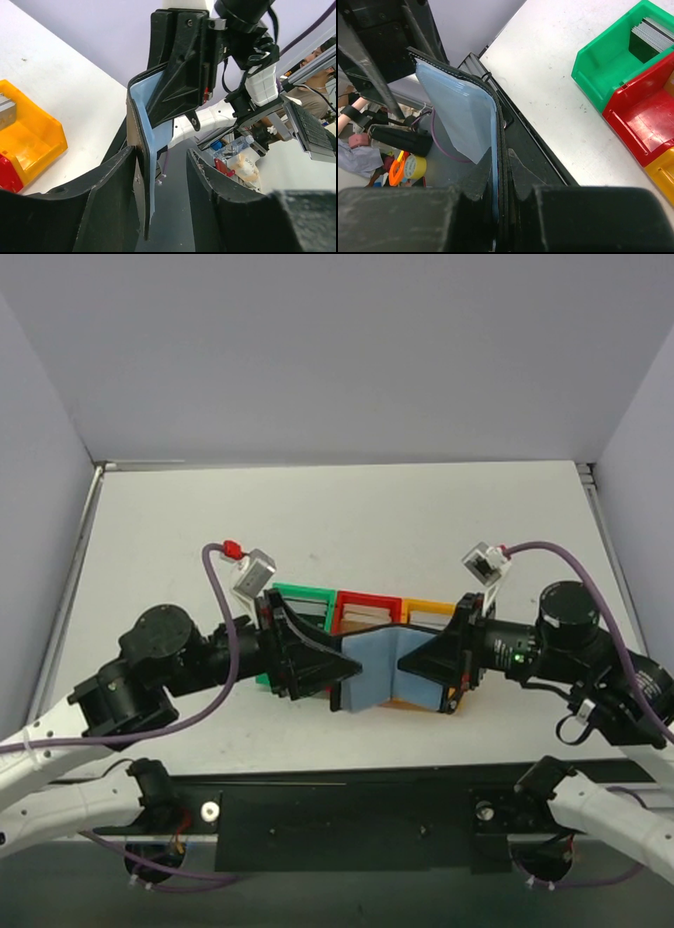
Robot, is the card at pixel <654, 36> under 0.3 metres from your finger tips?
no
